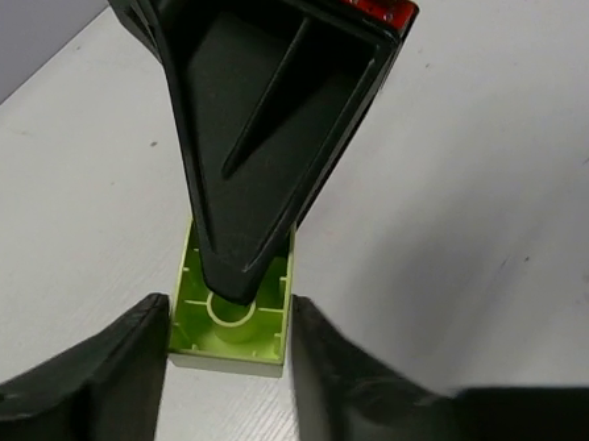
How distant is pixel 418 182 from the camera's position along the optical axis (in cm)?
42.9

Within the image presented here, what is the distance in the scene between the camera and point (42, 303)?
42.0 cm

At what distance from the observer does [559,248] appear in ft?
1.252

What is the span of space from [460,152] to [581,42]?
0.523 ft

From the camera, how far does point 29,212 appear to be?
47.8 centimetres

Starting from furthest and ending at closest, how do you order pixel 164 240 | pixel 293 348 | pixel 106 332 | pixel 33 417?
pixel 164 240 > pixel 293 348 > pixel 106 332 > pixel 33 417

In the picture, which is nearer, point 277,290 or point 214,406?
point 277,290

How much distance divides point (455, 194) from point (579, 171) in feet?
0.302

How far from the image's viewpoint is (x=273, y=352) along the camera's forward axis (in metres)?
0.137

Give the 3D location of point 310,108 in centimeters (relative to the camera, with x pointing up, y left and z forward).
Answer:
(3.0, -0.4, 14.3)

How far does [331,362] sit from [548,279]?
32.5 centimetres

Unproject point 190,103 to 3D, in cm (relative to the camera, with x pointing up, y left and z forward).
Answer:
(3.3, 2.9, 14.6)

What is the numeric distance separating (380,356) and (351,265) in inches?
2.89

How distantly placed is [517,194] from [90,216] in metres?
0.361

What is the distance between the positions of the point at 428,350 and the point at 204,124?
0.874 feet

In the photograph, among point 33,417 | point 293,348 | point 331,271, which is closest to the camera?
point 33,417

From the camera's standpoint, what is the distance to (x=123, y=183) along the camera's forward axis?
0.478 meters

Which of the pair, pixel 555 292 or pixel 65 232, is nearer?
pixel 555 292

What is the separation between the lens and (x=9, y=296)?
1.408 ft

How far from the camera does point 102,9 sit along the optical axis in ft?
2.098

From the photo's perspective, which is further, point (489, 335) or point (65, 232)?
point (65, 232)

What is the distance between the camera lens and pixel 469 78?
481 mm

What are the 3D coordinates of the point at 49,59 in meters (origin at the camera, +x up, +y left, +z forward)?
(0.194, 0.295, 0.605)
